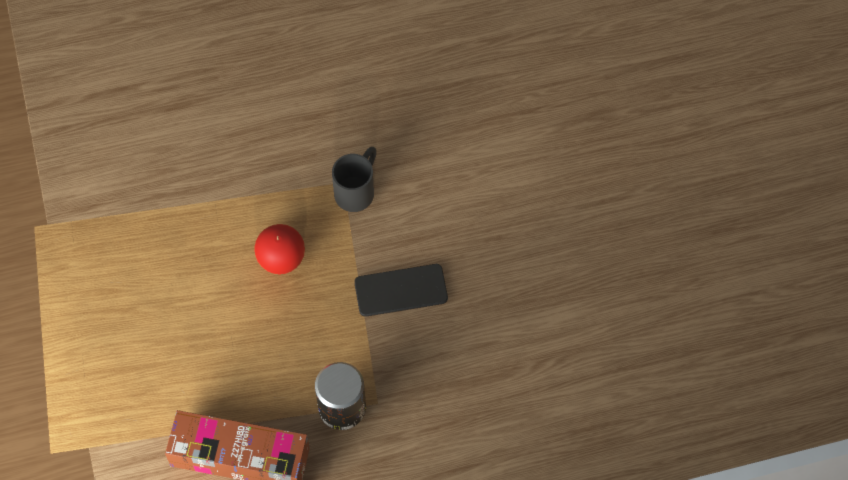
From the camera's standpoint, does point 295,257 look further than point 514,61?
No

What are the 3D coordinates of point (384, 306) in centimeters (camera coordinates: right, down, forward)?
(-6.3, 10.6, 269.1)

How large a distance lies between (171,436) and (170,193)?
44.8cm

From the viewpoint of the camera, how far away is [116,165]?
280.4 cm

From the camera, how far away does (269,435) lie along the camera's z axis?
2539 mm

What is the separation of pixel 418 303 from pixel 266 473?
0.379 m

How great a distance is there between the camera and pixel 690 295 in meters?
2.710

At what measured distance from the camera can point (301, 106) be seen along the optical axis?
2852 millimetres

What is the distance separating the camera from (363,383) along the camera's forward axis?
2532mm

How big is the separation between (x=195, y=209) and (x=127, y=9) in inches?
16.17

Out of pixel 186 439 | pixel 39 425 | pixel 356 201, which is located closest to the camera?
pixel 186 439

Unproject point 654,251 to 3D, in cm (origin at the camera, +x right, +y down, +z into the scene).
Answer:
(37.5, 1.9, 274.2)

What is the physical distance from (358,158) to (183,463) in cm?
56.5

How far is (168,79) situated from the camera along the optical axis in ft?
9.425

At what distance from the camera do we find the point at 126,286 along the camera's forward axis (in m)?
2.712

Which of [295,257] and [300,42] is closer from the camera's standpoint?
[295,257]

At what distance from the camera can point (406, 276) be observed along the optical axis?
8.899 feet
